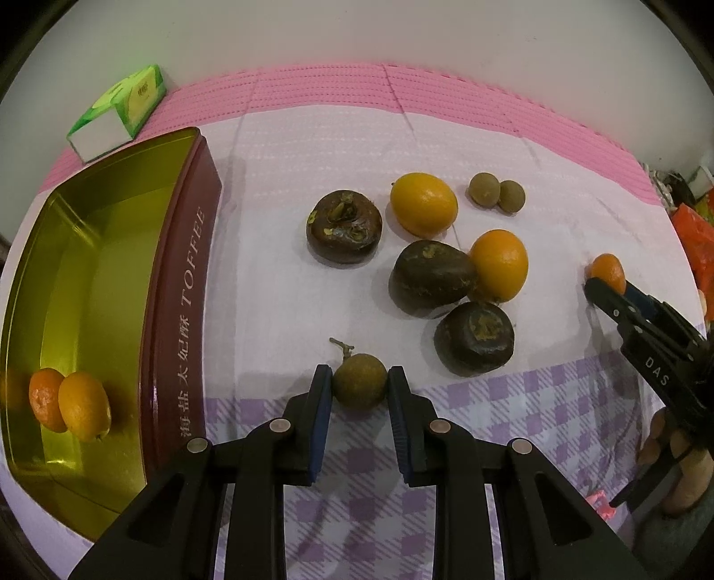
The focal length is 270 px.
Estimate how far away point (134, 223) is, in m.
0.150
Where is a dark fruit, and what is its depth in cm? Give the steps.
Location: (343, 228)
Edges: (312, 211), (377, 243)
Size in pixels = sqrt((377 - 312)**2 + (243 - 211)**2) = 72 px
True size ~ 3.8 cm
Distance from the camera = focal length * true size / size in pixels = 270 * 3.8 / 72 = 14.2 cm
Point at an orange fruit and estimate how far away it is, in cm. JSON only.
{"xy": [425, 206], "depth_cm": 13.7}
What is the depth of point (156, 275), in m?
0.088
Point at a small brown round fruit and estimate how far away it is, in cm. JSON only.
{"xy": [484, 188], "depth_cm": 16.5}
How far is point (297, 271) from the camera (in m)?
0.146
